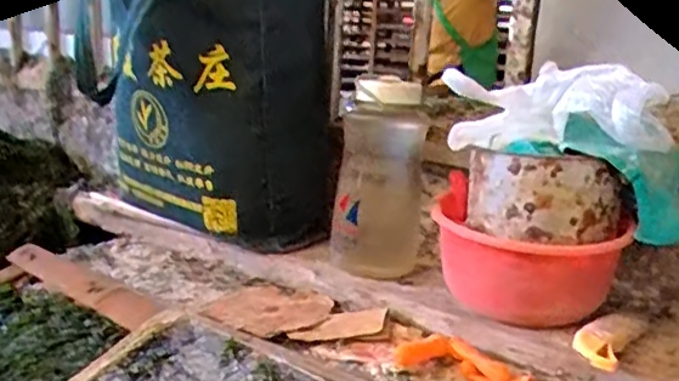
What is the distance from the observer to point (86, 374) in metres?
0.550

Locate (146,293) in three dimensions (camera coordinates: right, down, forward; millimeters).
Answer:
(-209, 111, 742)

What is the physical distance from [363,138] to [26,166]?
630mm

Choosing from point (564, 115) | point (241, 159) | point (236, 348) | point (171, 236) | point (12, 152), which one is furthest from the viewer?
point (12, 152)

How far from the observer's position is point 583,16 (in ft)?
2.177

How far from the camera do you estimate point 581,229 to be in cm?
57.8

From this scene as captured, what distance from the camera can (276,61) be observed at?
74.5 cm

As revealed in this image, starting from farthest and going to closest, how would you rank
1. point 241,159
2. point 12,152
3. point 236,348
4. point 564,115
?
point 12,152 > point 241,159 > point 564,115 > point 236,348

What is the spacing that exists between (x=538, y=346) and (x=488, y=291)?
62mm

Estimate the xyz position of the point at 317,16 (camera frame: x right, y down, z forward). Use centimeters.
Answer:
(-2.4, -19.4, 77.0)

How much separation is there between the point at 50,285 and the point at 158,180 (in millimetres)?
165

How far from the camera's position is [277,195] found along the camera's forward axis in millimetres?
788

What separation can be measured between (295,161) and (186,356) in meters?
0.299

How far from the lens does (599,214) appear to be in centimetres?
58.4

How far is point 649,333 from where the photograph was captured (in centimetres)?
60.0

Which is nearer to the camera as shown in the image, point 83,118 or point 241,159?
point 241,159

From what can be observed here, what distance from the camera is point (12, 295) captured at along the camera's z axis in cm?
70.1

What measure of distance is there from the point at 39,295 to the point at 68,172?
44.0 cm

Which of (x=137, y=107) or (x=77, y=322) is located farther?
(x=137, y=107)

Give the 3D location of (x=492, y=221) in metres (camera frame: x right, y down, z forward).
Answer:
(0.134, 0.027, 0.602)

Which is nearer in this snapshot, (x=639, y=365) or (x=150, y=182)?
(x=639, y=365)

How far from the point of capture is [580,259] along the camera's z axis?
0.577 metres

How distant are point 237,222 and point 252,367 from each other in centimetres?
27.0
